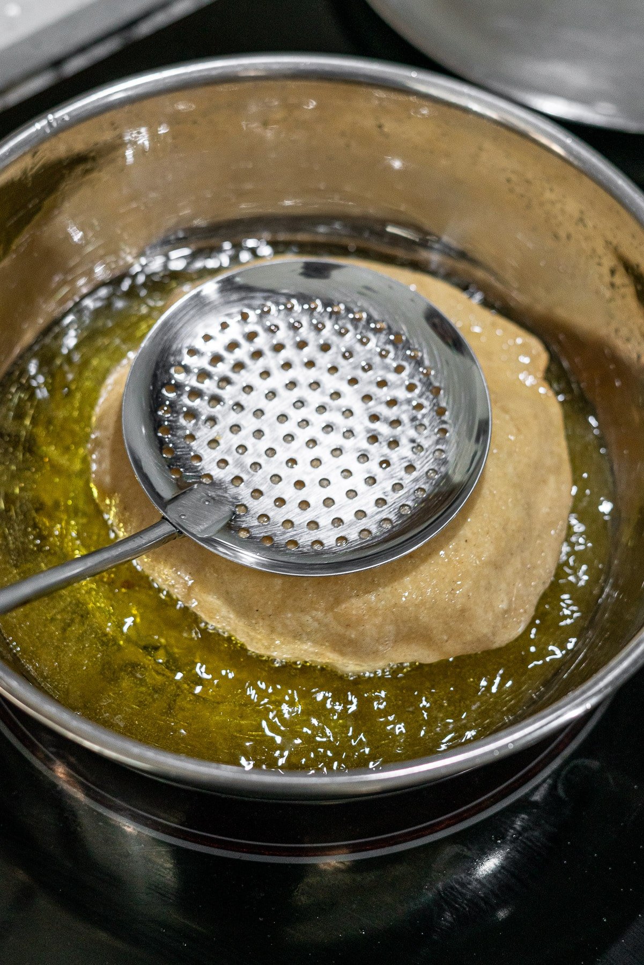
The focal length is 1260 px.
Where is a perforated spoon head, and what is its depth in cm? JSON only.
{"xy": [308, 415], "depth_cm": 41.6}
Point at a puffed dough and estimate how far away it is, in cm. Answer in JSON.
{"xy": [414, 586], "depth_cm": 40.8}
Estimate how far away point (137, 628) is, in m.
0.41
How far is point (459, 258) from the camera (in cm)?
49.4
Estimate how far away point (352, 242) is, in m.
0.50
